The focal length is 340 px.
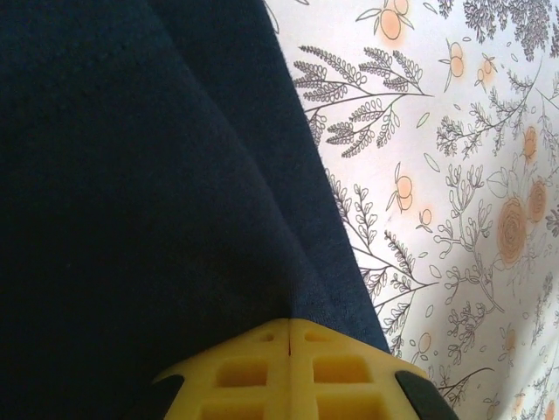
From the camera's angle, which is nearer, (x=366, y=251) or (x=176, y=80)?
(x=176, y=80)

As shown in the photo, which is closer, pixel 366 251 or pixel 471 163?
pixel 366 251

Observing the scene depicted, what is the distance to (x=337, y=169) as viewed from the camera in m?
0.111

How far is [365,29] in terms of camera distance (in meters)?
0.116

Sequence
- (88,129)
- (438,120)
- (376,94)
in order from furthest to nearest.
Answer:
(438,120) > (376,94) > (88,129)

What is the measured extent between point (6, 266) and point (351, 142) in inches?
3.79

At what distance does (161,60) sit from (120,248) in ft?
0.135

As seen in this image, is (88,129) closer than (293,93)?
Yes

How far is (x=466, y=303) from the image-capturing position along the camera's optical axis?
0.167 meters

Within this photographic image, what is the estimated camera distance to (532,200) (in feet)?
0.690

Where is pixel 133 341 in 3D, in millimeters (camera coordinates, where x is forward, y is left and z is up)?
(73, 32, -28)

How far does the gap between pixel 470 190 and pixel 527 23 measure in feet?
0.374

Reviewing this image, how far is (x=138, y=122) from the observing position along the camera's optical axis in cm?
7.1

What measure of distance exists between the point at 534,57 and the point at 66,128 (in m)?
0.247

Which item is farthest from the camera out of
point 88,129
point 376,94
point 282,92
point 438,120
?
point 438,120

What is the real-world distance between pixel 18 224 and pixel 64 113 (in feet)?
0.072

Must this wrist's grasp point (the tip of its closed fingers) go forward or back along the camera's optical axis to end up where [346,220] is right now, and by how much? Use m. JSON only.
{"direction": "forward", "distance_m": 0.021}

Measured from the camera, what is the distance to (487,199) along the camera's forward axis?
6.89 inches

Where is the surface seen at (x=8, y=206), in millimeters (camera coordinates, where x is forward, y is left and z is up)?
(60, 49, 1)

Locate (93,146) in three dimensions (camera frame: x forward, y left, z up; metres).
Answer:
(0.067, 0.037, 0.013)

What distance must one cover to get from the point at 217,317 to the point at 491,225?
0.522 ft

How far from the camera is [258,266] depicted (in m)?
0.089

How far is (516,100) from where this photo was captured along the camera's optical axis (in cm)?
19.0

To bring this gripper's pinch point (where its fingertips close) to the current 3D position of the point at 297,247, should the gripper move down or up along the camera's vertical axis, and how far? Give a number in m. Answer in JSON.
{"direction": "up", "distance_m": 0.024}

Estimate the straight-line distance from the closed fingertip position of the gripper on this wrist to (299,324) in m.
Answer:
0.011

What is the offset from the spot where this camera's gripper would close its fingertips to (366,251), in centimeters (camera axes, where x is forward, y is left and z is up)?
(2.8, -2.8, 2.0)

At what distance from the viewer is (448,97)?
5.85 inches
